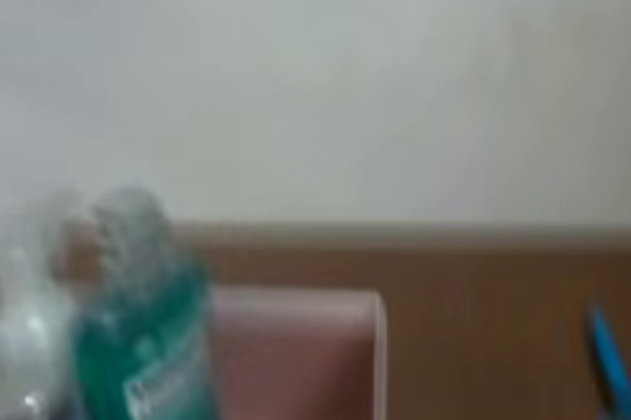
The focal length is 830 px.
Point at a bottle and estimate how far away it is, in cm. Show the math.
Position in the image: (141, 350)
Edge pixels: (80, 360), (207, 350)
Size in pixels = sqrt((207 - 80)**2 + (360 - 350)**2) = 127 px
True size ~ 6.3 cm
Distance = focal length * true size / size in pixels = 830 * 6.3 / 127 = 41.2 cm
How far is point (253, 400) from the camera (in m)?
0.49
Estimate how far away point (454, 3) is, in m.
0.62
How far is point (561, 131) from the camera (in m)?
0.68
